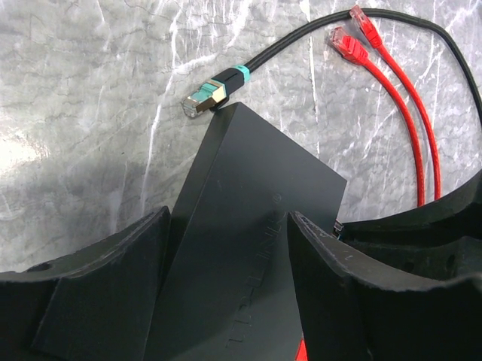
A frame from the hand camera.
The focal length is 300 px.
[request] What would you say the width of the small red connector at pixel x=349, y=45 is, in inches?
[reply] The small red connector at pixel x=349, y=45 is roughly 0.7 inches across.
[request] What distance separates the small red connector at pixel x=349, y=45 from the camera, in inches?
[reply] From where the picture was taken, the small red connector at pixel x=349, y=45 is about 8.9 inches away.
